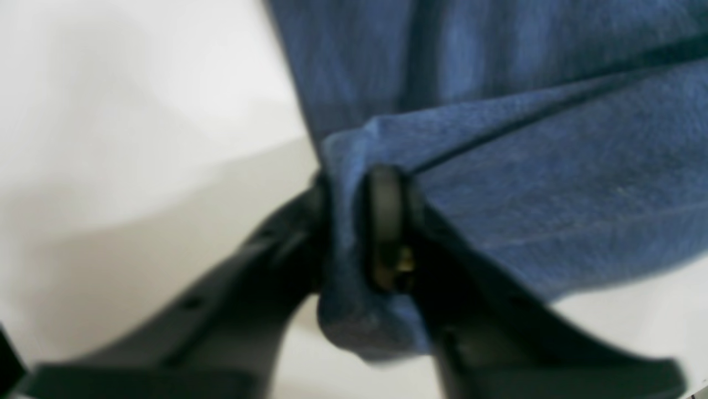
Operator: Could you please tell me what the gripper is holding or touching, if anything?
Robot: A dark blue cloth.
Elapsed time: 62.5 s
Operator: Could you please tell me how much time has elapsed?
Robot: The elapsed time is 62.5 seconds.
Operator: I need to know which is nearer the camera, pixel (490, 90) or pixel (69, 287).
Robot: pixel (490, 90)
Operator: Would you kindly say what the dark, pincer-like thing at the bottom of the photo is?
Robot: The robot's gripper.
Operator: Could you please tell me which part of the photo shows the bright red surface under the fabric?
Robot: The surface is white, not red.
